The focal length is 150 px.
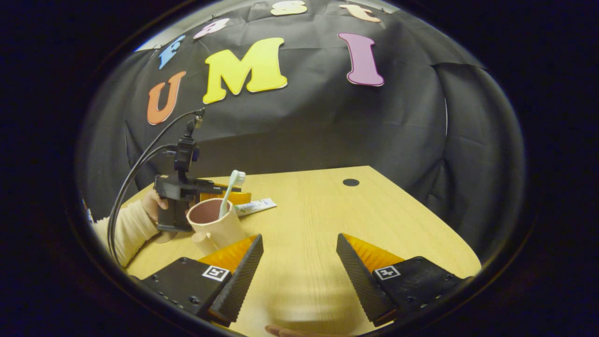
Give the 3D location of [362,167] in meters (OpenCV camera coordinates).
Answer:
(0.257, -0.024, 0.583)

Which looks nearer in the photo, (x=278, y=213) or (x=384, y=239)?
(x=384, y=239)

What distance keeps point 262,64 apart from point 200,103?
311 mm

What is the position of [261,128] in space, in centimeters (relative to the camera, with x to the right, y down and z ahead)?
(-14.0, -18.2, 50.7)

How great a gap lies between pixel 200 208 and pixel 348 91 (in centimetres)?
56.9

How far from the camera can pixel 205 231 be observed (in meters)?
0.154

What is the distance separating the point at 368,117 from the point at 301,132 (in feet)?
0.869

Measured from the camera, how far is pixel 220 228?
166 millimetres

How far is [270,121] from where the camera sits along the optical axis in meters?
0.495

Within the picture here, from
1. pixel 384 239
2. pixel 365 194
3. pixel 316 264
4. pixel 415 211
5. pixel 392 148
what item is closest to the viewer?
pixel 316 264

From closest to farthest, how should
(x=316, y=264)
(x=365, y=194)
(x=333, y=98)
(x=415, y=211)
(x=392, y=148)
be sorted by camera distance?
(x=316, y=264), (x=415, y=211), (x=365, y=194), (x=333, y=98), (x=392, y=148)

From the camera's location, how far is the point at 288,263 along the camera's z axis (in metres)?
0.198

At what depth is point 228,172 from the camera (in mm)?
591

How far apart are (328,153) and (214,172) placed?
49.7 cm

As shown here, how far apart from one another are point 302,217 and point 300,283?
0.175 metres

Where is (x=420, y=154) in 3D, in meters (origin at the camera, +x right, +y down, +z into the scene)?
(0.528, -0.094, 0.500)

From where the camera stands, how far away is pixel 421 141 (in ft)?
1.556

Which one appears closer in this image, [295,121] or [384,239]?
[384,239]

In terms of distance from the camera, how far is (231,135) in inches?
20.14

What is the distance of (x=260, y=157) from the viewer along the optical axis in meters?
0.565

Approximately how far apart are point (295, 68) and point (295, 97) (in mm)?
141

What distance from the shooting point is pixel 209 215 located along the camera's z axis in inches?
8.17
